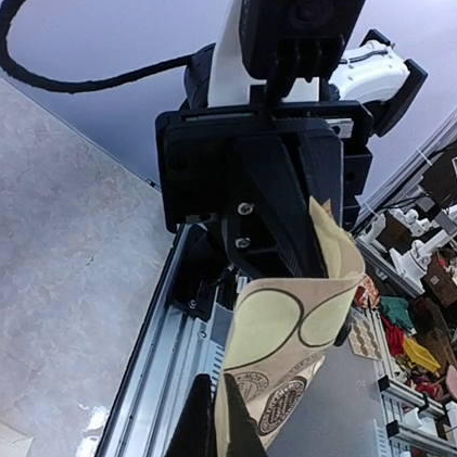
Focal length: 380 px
gripper lateral delta to the round brown sticker at x=283, y=401 - 0.02 meters to the right
Up/down to aim the fingers at the round brown sticker at x=283, y=401 (camera frame) - down
the round brown sticker at x=283, y=401 forward offset from fingertips along the gripper's axis - 0.01 meters
